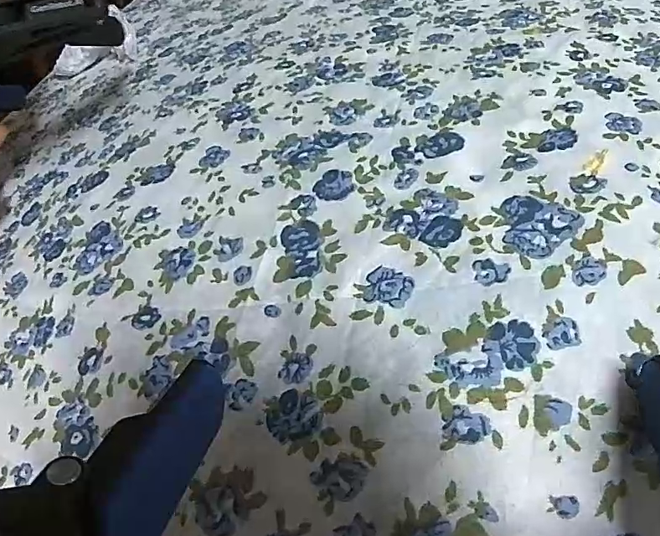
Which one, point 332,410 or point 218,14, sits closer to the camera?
point 332,410

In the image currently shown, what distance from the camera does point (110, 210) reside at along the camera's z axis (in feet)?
0.70

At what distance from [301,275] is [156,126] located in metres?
0.14

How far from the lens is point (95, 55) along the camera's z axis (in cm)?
35.9

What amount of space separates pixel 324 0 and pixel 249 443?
0.975ft

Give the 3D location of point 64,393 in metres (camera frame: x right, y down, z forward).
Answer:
(-0.090, 0.043, 0.154)

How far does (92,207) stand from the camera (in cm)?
21.9

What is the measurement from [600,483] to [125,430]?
0.320 ft

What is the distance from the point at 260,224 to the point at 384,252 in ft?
0.16

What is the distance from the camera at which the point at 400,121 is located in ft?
0.65

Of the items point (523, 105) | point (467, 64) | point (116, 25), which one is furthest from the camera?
point (116, 25)

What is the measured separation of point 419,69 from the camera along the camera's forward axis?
22.4 cm

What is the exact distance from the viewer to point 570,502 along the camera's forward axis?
94mm

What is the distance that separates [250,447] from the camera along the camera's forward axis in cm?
12.6

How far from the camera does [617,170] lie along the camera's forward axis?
0.15m

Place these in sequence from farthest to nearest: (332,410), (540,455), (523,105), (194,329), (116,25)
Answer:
(116,25), (523,105), (194,329), (332,410), (540,455)

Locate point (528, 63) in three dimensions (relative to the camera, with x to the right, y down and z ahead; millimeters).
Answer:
(86, -91, 205)

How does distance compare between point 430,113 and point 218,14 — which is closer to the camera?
point 430,113

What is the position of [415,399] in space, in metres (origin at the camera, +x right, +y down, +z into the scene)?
(0.020, 0.032, 0.121)

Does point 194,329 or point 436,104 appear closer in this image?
point 194,329

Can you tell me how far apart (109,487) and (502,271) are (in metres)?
0.11

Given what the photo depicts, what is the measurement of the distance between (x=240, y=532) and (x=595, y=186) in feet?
0.47

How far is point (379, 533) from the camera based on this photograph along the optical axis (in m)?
0.10
